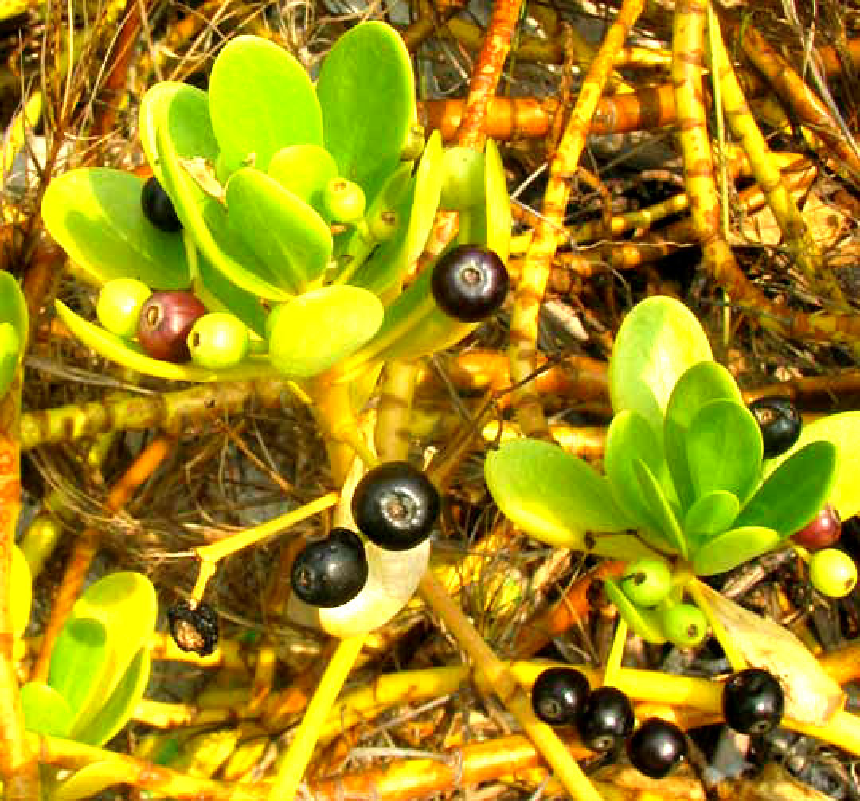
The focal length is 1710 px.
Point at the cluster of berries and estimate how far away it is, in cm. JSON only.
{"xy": [653, 734], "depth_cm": 33.6}
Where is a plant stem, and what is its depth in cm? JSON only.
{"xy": [265, 529], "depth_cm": 30.3}
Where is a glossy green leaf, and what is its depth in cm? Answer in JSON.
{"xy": [150, 363], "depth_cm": 29.4}
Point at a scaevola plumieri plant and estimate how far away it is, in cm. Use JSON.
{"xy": [674, 472], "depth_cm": 33.4}
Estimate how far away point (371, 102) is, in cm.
30.9
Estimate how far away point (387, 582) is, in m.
0.326
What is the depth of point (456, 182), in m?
0.306
